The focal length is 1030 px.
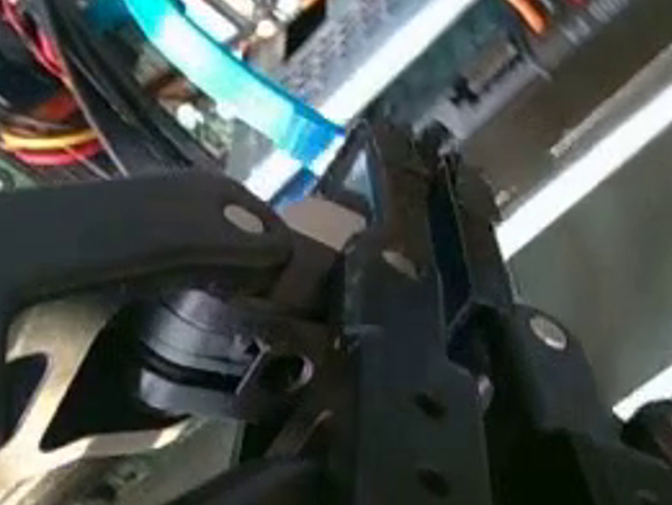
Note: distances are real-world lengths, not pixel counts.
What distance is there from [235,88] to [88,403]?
0.254 feet

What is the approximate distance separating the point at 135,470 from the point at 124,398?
0.323 metres

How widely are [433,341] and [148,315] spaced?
2.9 centimetres

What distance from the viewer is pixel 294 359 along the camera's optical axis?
4.22 inches

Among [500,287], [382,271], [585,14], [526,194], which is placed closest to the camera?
[382,271]

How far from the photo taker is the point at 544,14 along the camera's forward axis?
0.164 meters

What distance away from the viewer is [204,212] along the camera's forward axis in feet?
0.360

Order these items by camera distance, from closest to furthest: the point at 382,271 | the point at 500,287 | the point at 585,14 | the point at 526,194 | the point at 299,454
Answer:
the point at 299,454 → the point at 382,271 → the point at 500,287 → the point at 585,14 → the point at 526,194

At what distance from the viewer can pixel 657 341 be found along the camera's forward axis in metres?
0.238

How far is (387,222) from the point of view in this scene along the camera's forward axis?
0.124 metres

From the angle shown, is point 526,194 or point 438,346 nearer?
point 438,346

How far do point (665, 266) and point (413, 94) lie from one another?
101 mm

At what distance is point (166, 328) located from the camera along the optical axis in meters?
0.106

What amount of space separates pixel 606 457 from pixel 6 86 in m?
0.240

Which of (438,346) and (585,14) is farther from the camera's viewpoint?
(585,14)

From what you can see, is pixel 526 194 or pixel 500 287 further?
pixel 526 194

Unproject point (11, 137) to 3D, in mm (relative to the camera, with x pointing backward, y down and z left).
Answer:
(-262, -29, 83)

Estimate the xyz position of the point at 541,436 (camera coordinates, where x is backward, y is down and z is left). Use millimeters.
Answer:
(-106, 19, -21)

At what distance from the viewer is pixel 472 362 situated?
0.417 ft

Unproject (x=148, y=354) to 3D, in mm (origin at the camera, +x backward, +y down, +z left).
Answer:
(-107, 11, 20)

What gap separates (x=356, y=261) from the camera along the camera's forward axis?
111 millimetres

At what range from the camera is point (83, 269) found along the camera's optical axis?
9.2 cm

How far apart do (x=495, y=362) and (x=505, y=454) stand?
0.54 inches
